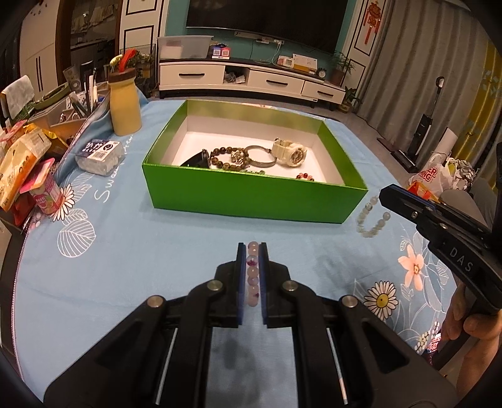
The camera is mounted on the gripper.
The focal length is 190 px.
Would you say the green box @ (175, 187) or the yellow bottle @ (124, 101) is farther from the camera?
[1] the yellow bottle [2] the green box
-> 1
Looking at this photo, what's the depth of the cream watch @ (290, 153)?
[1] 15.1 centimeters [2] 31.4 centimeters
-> 2
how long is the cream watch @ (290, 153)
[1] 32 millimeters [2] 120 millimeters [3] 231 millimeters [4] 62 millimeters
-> 4
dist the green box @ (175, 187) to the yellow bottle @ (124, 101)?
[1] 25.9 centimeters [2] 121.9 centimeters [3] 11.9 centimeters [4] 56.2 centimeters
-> 1
